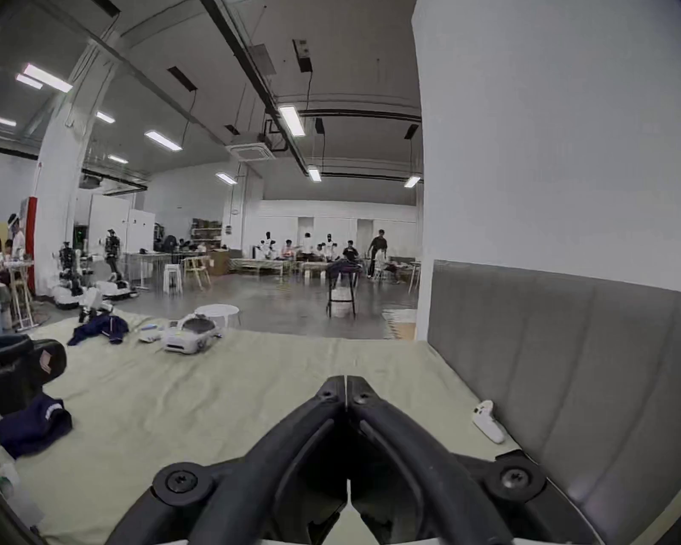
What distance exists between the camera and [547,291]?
364 mm

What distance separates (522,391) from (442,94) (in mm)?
1422

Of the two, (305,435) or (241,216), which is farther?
(241,216)

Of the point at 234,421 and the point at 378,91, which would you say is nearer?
the point at 234,421

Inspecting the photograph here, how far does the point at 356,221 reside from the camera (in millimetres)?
7534

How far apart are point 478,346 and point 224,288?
521.0 centimetres

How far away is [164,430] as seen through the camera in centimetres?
36.3

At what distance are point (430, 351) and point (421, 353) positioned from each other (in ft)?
0.157

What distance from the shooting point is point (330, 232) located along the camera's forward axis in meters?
7.521

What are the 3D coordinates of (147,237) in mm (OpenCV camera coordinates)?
(-4627, -831, 4603)

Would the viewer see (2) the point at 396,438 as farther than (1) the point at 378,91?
No

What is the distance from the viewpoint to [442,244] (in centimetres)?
113.0

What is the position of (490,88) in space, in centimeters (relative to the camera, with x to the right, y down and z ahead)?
(51.4, -63.9, 57.0)

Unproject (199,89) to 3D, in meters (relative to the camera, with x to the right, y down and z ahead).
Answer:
(-3.796, -4.855, 4.524)

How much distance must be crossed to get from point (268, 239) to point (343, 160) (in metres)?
3.763

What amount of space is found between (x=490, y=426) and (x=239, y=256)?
8.090 meters

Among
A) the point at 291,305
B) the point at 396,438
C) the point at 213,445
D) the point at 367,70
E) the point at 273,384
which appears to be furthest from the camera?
the point at 367,70

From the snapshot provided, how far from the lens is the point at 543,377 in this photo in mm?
331

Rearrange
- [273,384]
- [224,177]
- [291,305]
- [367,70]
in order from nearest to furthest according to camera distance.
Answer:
[273,384] → [291,305] → [367,70] → [224,177]

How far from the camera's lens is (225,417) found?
0.466 metres

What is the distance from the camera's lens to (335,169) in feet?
26.220

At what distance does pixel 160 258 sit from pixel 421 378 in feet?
18.660

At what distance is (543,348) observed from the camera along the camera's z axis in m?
0.349
